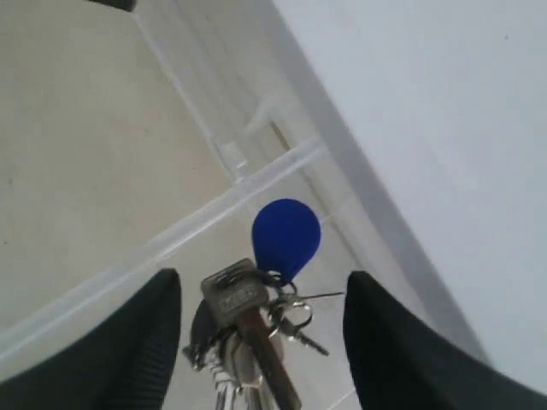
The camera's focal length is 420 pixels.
**Question:** Is the camera more than 200 mm away from the spot at pixel (x=285, y=187)? True or false?
**Answer:** true

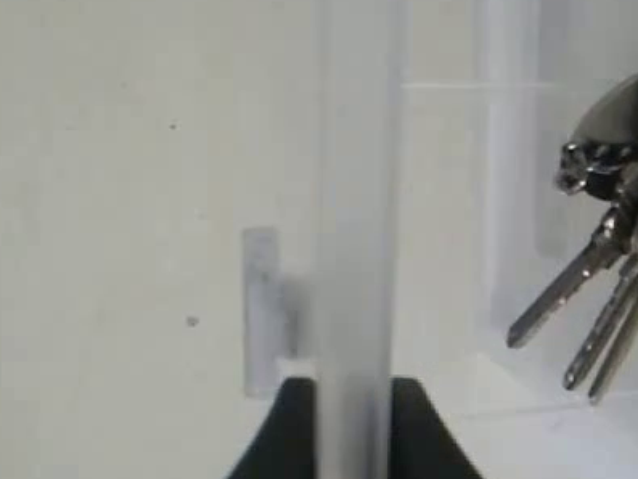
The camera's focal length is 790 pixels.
**Question:** Is the camera more than 200 mm away from the spot at pixel (x=142, y=151)? True or false?
**Answer:** true

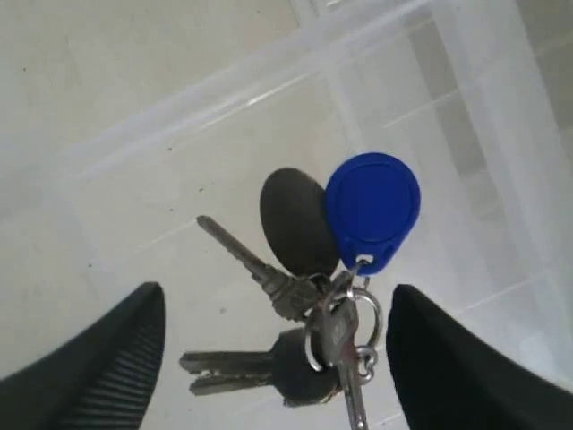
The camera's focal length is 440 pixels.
**Question:** Is the camera more than 400 mm away from the spot at pixel (x=123, y=79)? True or false?
**Answer:** false

